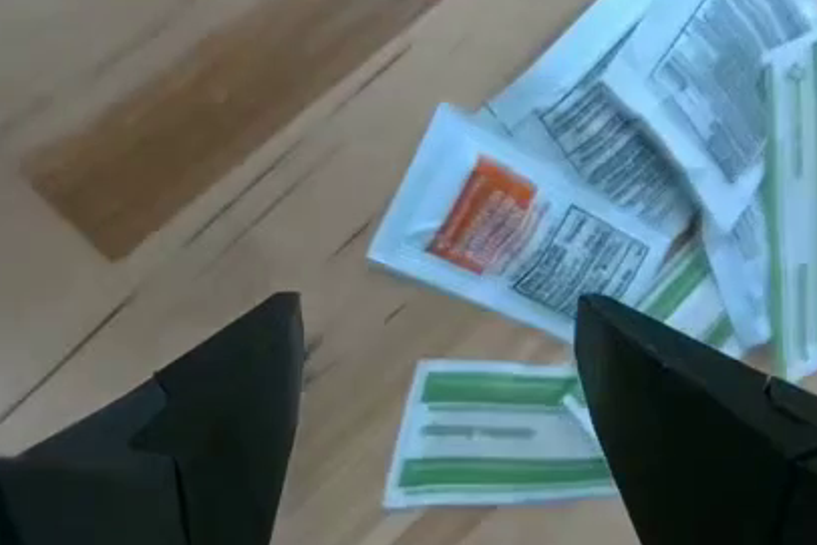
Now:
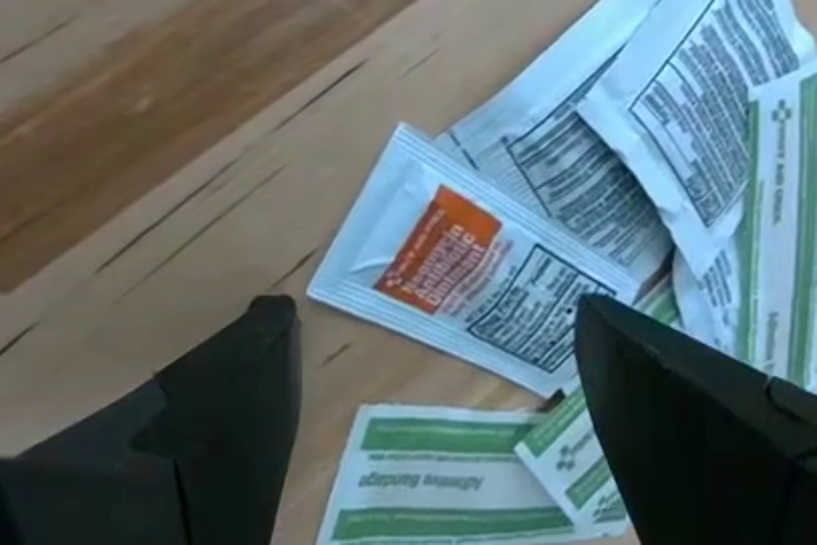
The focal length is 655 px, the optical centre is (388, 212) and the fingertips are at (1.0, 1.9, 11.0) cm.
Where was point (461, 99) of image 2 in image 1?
[495, 77]
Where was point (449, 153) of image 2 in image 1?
[488, 126]
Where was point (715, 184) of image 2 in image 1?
[736, 142]
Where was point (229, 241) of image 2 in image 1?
[299, 210]
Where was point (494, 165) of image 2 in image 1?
[529, 135]
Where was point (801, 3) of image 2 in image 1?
out of view
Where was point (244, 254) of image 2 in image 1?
[311, 223]
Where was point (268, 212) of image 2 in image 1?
[331, 185]
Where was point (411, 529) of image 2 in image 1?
[470, 478]
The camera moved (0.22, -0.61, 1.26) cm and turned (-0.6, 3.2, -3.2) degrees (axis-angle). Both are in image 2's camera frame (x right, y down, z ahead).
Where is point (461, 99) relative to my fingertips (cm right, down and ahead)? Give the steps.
In image 1: (495, 77)
Lens distortion: small
Corrected for the turn = (495, 77) rotated by (0.6, -3.2, 3.2) degrees = (465, 76)
Parallax in y = 76 − 99 = -23 px
Pixels from centre = 76 − 212 = -136 px
Depth = (focal length × move down − pixels from centre × move ahead) ÷ parallax = (655 × (-0.61) − (-136) × 1.26) ÷ (-23) = (-399.55 − (-171.36)) ÷ (-23) = -228.19 ÷ (-23) = 9.9 cm
Right of the camera = (x − centre x) × depth ÷ focal length = (461 − 388) × 9.9 ÷ 655 = 1.1 cm
Down from the camera = (y − centre y) × depth ÷ focal length = (99 − 212) × 9.9 ÷ 655 = -1.7 cm
From the fingertips = (right, down, depth) − fingertips = (1.1, -1.7, 9.9) − (1.0, 1.9, 11.0) = (0.1, -3.6, -1.1) cm
Would the fingertips close on that exact spot? no
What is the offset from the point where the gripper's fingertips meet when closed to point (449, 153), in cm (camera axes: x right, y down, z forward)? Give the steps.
In image 1: (488, 126)
Lens distortion: small
Corrected for the turn = (488, 126) rotated by (0.6, -3.2, 3.2) degrees = (456, 124)
Parallax in y = 124 − 153 = -29 px
Pixels from centre = 124 − 212 = -88 px
Depth = (focal length × move down − pixels from centre × move ahead) ÷ parallax = (655 × (-0.61) − (-88) × 1.26) ÷ (-29) = (-399.55 − (-110.88)) ÷ (-29) = -288.67 ÷ (-29) = 10.0 cm
Right of the camera = (x − centre x) × depth ÷ focal length = (449 − 388) × 10.0 ÷ 655 = 0.9 cm
Down from the camera = (y − centre y) × depth ÷ focal length = (153 − 212) × 10.0 ÷ 655 = -0.9 cm
From the fingertips = (right, down, depth) − fingertips = (0.9, -0.9, 10.0) − (1.0, 1.9, 11.0) = (-0.1, -2.8, -1.0) cm
Would the fingertips close on that exact spot? no
